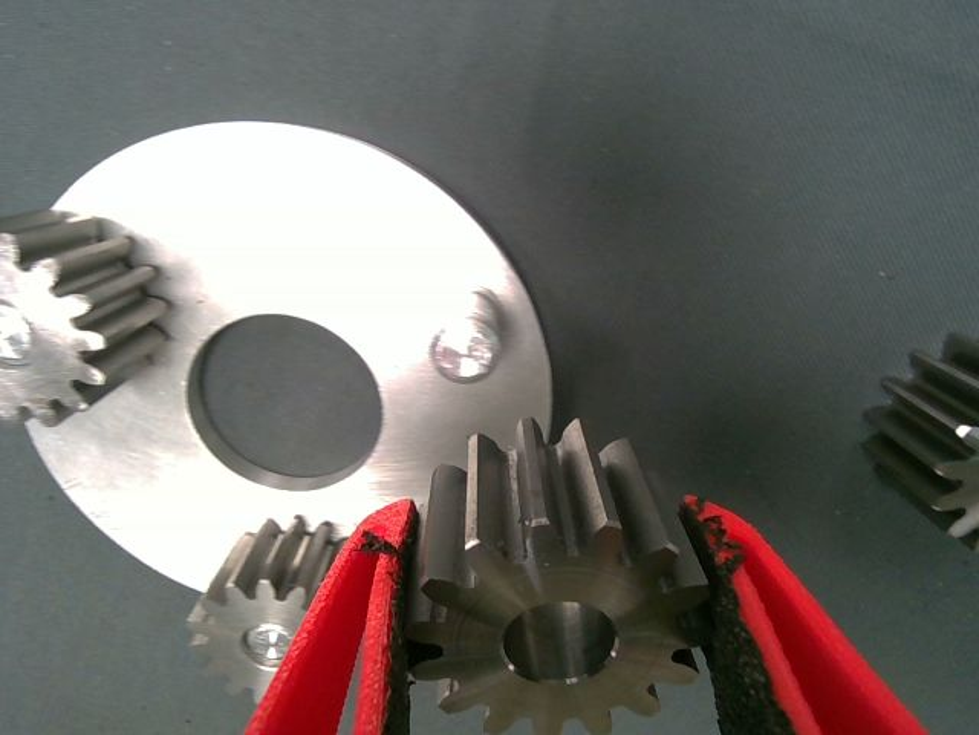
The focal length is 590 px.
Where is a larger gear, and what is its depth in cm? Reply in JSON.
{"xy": [559, 574], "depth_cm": 7.4}
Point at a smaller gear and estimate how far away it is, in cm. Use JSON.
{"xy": [247, 619], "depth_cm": 14.6}
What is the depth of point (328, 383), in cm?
15.9
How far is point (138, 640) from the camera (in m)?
0.194
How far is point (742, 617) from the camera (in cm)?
7.0
